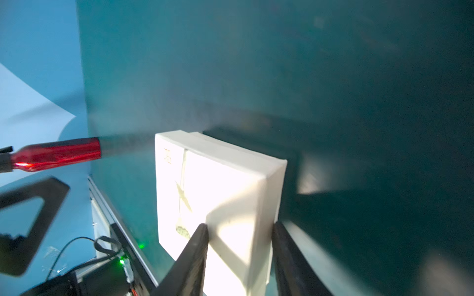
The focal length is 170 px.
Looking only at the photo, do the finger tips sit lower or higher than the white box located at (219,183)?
The finger tips are lower in the photo.
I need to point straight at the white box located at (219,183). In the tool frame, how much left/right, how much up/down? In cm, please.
Go 1.4cm to the left and 3.1cm up.
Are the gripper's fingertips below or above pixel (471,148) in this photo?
In the photo, the gripper's fingertips are below pixel (471,148).
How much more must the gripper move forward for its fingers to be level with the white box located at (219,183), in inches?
About 0.3in along the axis.
